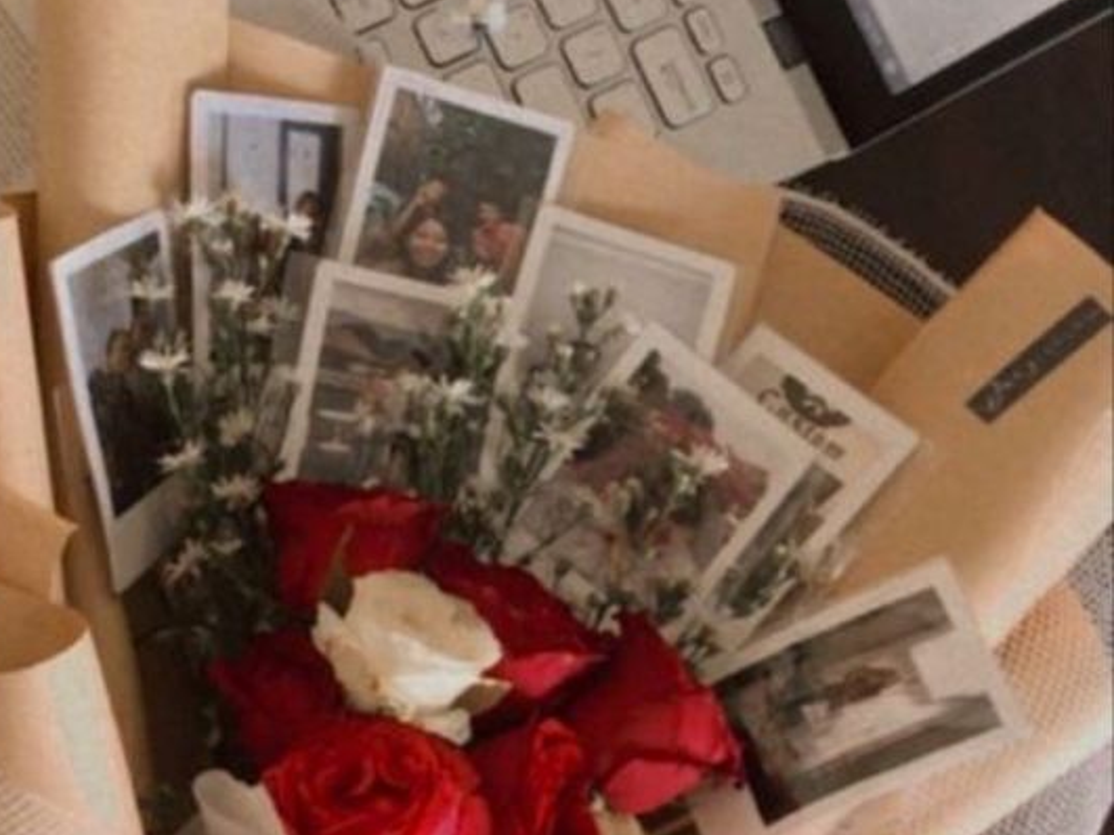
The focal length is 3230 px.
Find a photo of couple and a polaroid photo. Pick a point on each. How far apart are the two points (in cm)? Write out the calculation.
Photo of couple: pixel (452, 185), depth ≈ 79.9 cm
Polaroid photo: pixel (122, 387), depth ≈ 79.2 cm
Offset across the image ≈ 9.5 cm
Depth offset = 79.9 - 79.2 = 0.7 cm
Total distance = √(offset across the image² + depth offset²) = √(9.5² + 0.7²) = 9.5 cm
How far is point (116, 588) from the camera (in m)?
0.813
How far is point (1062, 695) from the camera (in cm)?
76.3
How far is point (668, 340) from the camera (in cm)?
78.1
